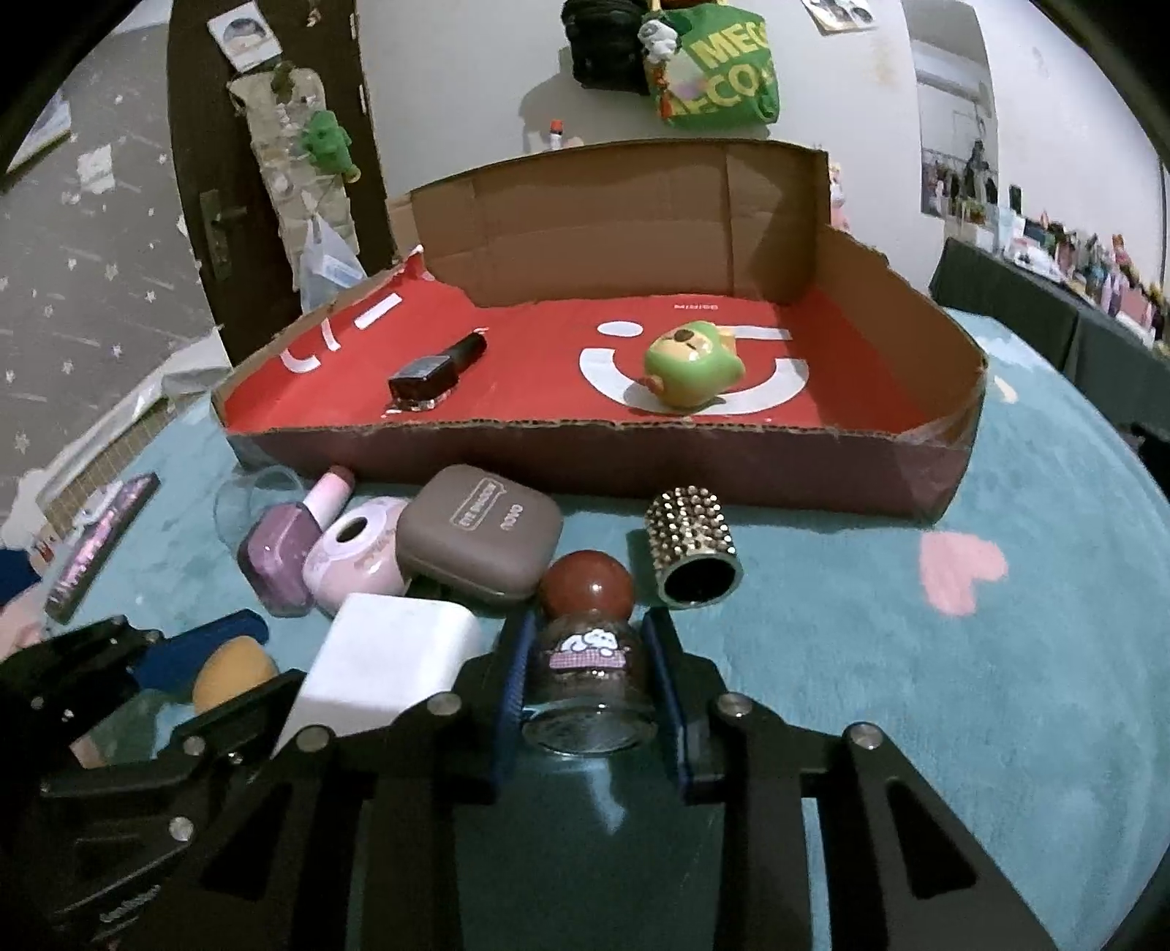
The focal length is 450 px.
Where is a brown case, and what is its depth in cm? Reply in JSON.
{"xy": [479, 541], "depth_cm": 12.6}
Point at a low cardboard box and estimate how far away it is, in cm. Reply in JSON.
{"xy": [585, 453], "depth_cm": 14.7}
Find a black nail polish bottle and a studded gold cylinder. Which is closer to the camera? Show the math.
Black nail polish bottle: at (435, 369), depth ≈ 23.6 cm
Studded gold cylinder: at (691, 549), depth ≈ 11.9 cm
Depths: 11.9 < 23.6
Closer: studded gold cylinder
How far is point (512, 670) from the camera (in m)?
0.091
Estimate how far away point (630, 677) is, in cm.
9.4
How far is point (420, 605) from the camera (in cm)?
11.4
